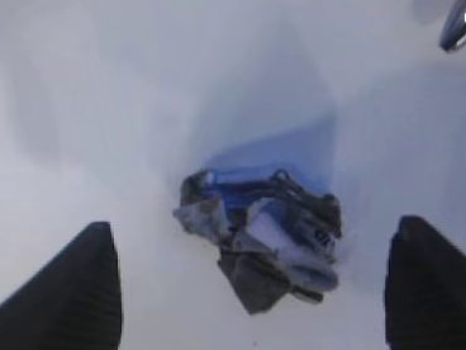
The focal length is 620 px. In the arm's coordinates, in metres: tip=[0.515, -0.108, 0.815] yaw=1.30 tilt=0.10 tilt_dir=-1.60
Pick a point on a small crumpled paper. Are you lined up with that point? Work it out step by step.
Small crumpled paper: pixel (267, 237)
Going straight down, the gripper lands at: (248, 229)
Offset right in the picture ≈ 0.003 m
Offset up in the picture ≈ 0.000 m
Picture right, in the arm's axes = (cos(yaw), sin(yaw)) = (cos(1.30), sin(1.30)) = (0.267, 0.964)
Picture up, in the arm's axes = (-sin(yaw), cos(yaw)) = (-0.964, 0.267)
Move = offset right × picture right + offset up × picture up = 0.003 × (0.267, 0.964) + 0.000 × (-0.964, 0.267) = (0.001, 0.003) m
Target = tip + move = (0.515, -0.108) + (0.001, 0.003) = (0.516, -0.105) m
Distance to move = √(0.001² + 0.003²) = 0.003 m
Lined up (within 0.02 m)? 0.003 < 0.02, so yes
